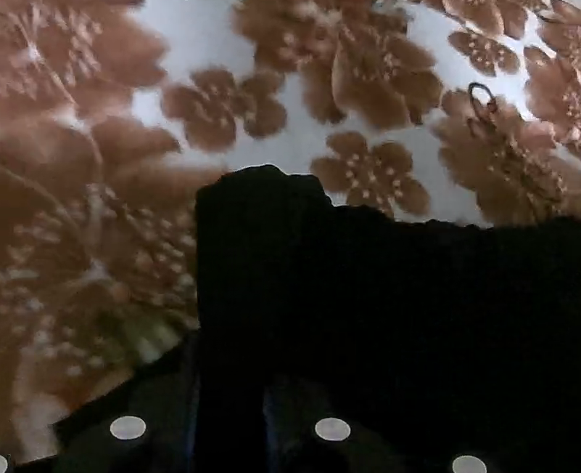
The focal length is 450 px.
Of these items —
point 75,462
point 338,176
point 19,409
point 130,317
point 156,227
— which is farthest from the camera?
point 338,176

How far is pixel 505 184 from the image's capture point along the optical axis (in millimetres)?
348

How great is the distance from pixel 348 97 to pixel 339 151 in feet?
0.195

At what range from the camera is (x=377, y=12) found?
0.418 metres

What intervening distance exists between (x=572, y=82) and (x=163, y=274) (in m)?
0.570

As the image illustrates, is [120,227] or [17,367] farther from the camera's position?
[120,227]

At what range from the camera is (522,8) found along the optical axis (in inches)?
19.45

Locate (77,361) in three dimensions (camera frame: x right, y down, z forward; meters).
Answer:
(-0.093, 0.056, 0.176)

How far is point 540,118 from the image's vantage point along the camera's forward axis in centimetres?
43.2

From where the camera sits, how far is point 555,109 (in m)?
0.443

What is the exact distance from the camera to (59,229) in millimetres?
204

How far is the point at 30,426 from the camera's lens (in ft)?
0.504

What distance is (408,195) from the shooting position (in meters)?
0.299

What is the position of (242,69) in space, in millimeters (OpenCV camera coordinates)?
(-33, -122, 309)

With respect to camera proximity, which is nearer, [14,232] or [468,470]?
[468,470]

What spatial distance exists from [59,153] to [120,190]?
46mm

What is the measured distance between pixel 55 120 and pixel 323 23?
0.236 metres

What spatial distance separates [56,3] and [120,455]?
0.343 meters

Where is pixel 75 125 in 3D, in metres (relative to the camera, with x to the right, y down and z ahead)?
(-0.128, -0.068, 0.241)

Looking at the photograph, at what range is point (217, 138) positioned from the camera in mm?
276

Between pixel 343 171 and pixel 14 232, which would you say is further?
pixel 343 171

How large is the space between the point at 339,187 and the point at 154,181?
0.380 feet

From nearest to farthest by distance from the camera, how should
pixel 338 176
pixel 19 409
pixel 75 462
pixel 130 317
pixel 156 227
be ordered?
1. pixel 75 462
2. pixel 19 409
3. pixel 130 317
4. pixel 156 227
5. pixel 338 176
